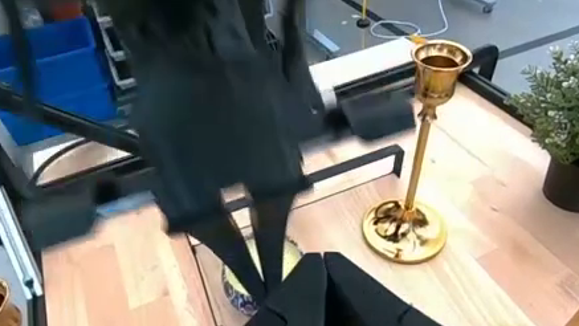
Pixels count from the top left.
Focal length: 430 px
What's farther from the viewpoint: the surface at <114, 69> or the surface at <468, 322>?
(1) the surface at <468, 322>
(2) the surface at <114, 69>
2
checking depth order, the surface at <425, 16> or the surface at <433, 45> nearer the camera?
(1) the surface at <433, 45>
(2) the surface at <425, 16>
1
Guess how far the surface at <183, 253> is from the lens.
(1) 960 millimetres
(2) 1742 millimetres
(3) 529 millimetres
3
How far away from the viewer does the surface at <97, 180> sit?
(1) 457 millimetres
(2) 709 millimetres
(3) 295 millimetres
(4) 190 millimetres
4
